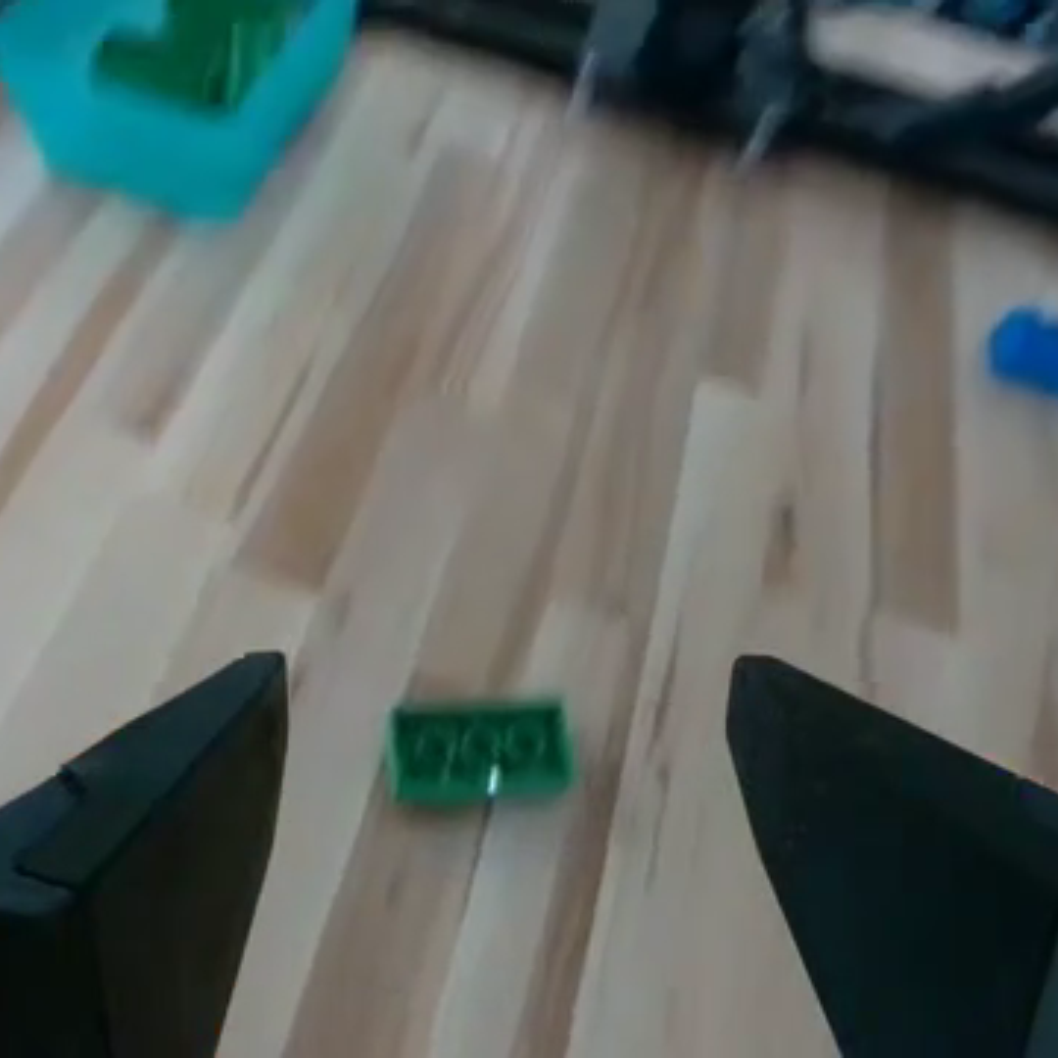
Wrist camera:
> To widen the gap between the small blue studded plastic brick at column 1056, row 357 and the block at column 474, row 750 by nudging only the block at column 474, row 750, which side of the block at column 474, row 750 do you touch, right or left, in the camera's view?
right
> Scrolling through this picture from its lower end, which of the small blue studded plastic brick at column 1056, row 357 or the block at column 474, row 750 do you come across first?
the block
> As a shutter curtain closes across the frame starting from the right, which is hidden last, the block at column 474, row 750 or the small blue studded plastic brick at column 1056, row 357?
the block
